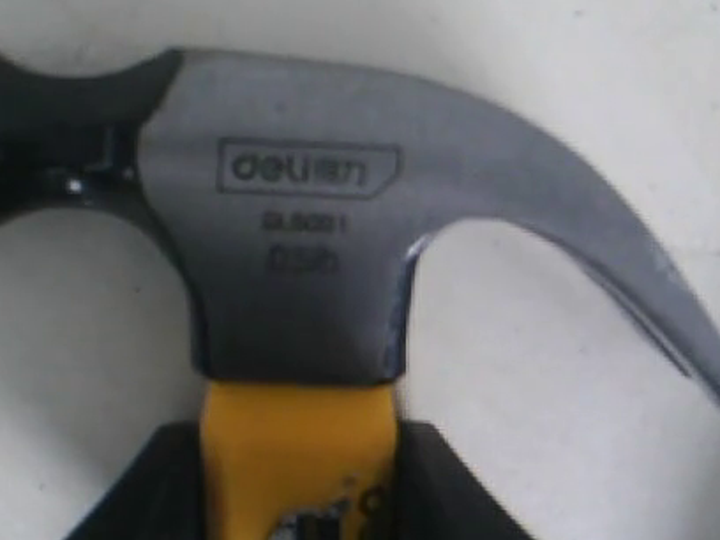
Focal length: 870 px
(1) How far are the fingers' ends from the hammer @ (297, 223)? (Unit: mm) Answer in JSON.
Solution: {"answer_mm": 41}
